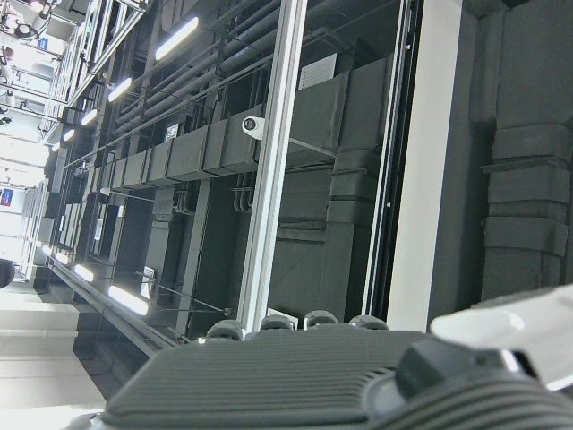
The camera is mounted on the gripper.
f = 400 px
Q: Could you estimate how far point 516,351 is from the camera (cm)? Number only.
A: 9.1
Q: What's the range from the camera to point 159,414 (cm)? Number only.
A: 9.3
Q: Which one's nearer, point 317,320 or point 371,367?
A: point 371,367
